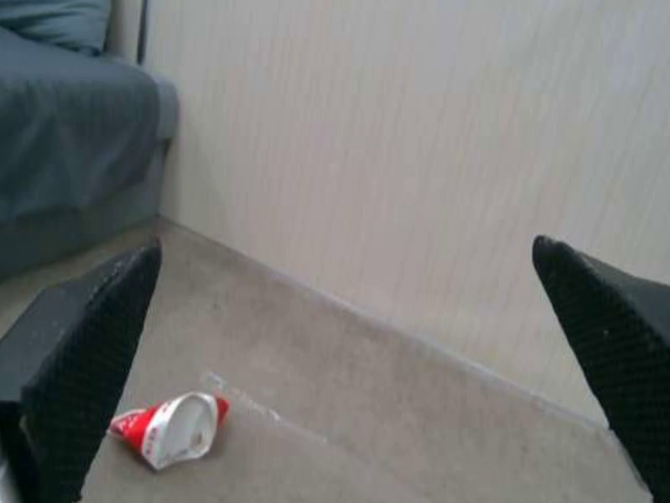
Is point (x=475, y=382) in excess of 20 in from the lens? Answer yes or no.
yes

Distance between point (x=442, y=285) and point (x=232, y=85) please
The segment joining point (x=442, y=285) and point (x=232, y=85) has a length of 24.8 in.

In three-dimensional space, how far apart are point (x=284, y=14) and point (x=431, y=35)?
Straight-line distance, point (x=284, y=14) to point (x=431, y=35): 13.2 in.

please estimate depth for point (x=442, y=285)
The z-distance from the camera to point (x=442, y=285) is 40.2 in.

